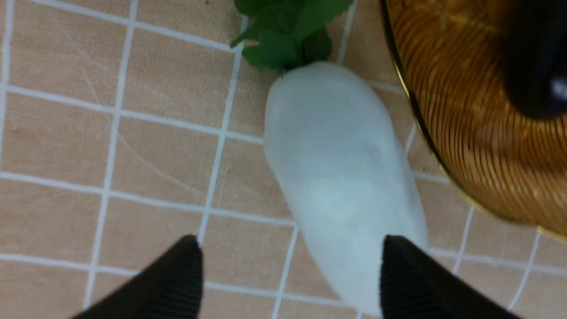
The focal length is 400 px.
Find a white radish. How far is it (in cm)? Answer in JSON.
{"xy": [335, 154], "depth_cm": 15.3}
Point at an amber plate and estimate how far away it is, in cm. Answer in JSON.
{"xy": [499, 149], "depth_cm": 21.2}
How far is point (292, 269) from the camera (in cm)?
21.6
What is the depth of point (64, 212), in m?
0.19
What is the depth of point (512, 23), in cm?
20.3
